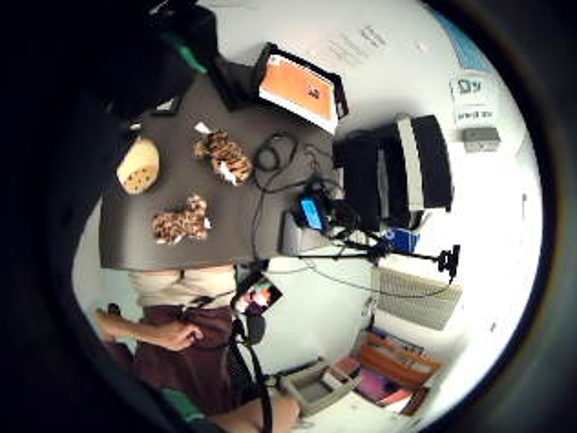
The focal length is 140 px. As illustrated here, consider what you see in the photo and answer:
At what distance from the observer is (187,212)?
270 mm

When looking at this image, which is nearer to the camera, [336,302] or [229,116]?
[229,116]

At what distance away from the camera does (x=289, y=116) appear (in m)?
0.447

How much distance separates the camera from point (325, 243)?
566 millimetres

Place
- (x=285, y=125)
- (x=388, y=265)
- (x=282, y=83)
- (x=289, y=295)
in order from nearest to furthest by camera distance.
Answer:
(x=282, y=83)
(x=285, y=125)
(x=289, y=295)
(x=388, y=265)

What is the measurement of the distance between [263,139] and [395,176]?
725 millimetres

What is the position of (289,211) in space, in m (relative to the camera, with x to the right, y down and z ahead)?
(0.003, -0.018, 0.466)

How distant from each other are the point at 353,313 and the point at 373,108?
8.419ft

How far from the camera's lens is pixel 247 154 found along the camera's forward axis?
38.6 cm

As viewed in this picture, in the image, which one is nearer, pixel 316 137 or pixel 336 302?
pixel 316 137

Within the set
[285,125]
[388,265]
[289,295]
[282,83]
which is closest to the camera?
[282,83]

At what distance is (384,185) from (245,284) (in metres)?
1.279

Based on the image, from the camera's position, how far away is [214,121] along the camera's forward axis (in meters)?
0.325

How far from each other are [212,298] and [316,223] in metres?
0.477

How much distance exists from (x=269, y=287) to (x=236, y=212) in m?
0.972

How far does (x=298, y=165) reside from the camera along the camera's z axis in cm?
47.8

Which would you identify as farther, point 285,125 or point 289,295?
point 289,295

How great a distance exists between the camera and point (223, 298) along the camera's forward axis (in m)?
0.472

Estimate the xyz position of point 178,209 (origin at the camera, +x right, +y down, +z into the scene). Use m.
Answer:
(-0.290, -0.015, 0.301)

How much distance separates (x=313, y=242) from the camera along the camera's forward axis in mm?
528

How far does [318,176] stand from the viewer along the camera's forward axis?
524 mm

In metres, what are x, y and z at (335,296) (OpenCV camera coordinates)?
(0.597, 1.061, 1.601)

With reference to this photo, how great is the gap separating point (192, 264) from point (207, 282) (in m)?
0.154
